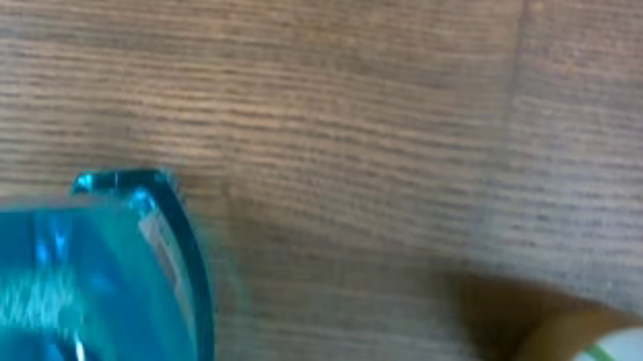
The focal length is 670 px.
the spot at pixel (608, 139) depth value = 20.9 cm
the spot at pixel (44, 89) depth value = 18.1 cm
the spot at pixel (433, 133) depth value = 20.0 cm
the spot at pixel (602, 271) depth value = 21.1 cm
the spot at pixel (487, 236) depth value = 20.5 cm
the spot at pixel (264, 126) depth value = 19.2 cm
